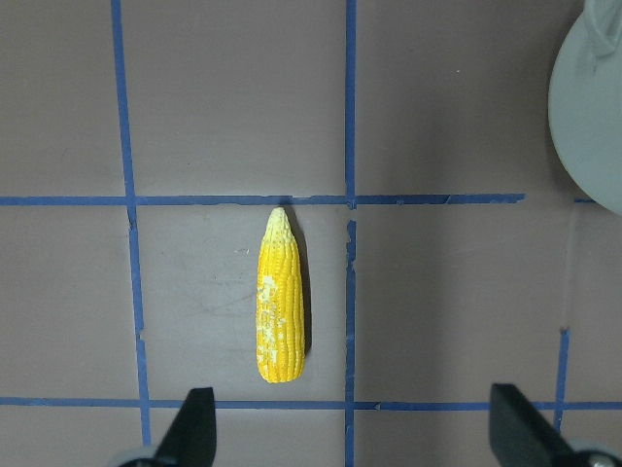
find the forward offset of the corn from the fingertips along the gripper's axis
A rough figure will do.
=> 12 inches
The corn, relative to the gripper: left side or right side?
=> left
